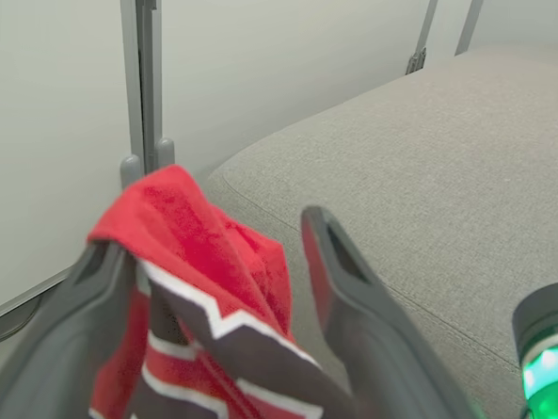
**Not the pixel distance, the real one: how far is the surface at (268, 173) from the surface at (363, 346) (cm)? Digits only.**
47.8

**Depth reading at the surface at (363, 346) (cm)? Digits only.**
7.3

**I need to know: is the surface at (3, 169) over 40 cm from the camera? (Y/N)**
Y

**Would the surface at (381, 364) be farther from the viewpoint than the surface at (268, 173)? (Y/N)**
N

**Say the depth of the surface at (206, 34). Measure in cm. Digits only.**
76.0

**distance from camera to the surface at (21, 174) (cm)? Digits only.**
59.9

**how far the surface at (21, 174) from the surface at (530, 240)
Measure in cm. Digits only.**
61.2

